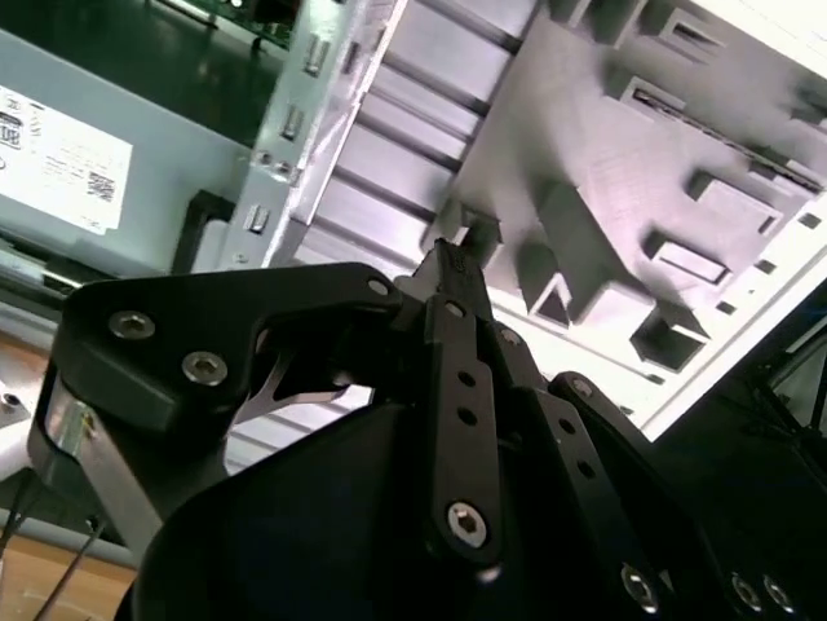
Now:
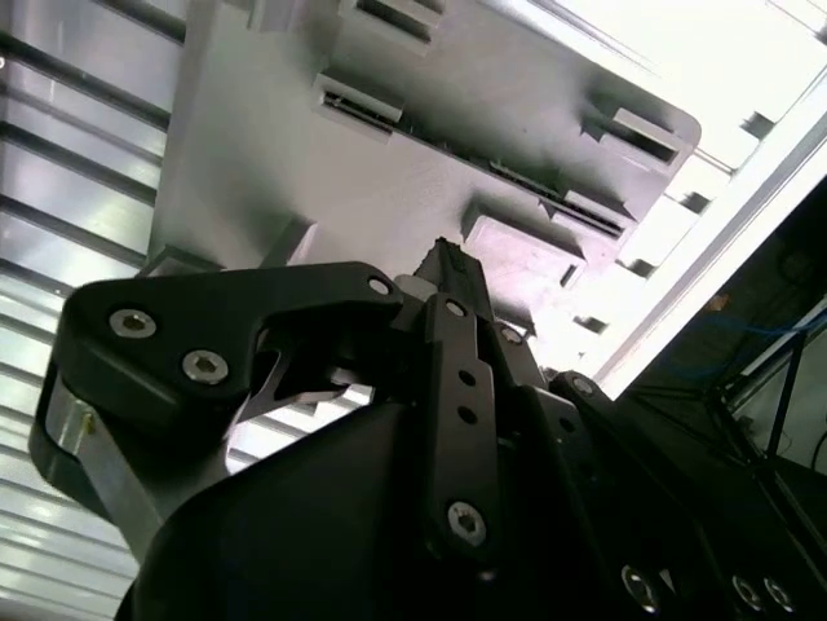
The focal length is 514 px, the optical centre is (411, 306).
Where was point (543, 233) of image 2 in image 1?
[749, 193]
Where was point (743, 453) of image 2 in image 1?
[787, 424]
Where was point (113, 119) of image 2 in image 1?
[441, 107]
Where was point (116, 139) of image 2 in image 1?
[439, 122]
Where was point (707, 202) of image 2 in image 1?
out of view
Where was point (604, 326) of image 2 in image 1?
[773, 268]
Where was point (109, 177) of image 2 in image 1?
[423, 151]
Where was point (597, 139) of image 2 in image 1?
[816, 122]
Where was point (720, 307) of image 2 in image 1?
hidden
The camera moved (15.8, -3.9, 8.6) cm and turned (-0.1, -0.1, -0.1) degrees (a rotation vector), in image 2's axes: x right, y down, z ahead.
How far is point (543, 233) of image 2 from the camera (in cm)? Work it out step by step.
In image 1: (749, 193)
Lens distortion: small
Without the rotation = (749, 193) rotated by (0.1, 0.1, 0.1) degrees = (751, 193)
Parallax in x = 751 - 543 = 208 px
Pixels from centre = 751 - 411 = 340 px
Depth = (focal length · move right - pixels from centre · move ahead) / parallax = (514 · 15.8 - 340 · 8.6) / 208 = (8121.2 - 2924) / 208 = 5197.2 / 208 = 25.0 cm
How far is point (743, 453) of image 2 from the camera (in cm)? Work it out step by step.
In image 1: (787, 424)
Lens distortion: small
Without the rotation = (787, 424) rotated by (0.1, 0.1, 0.1) degrees = (788, 424)
Parallax in x = 788 - 743 = 45 px
Pixels from centre = 788 - 411 = 377 px
Depth = (focal length · move right - pixels from centre · move ahead) / parallax = (514 · 15.8 - 377 · 8.6) / 45 = (8121.2 - 3242.2) / 45 = 4879 / 45 = 108.4 cm
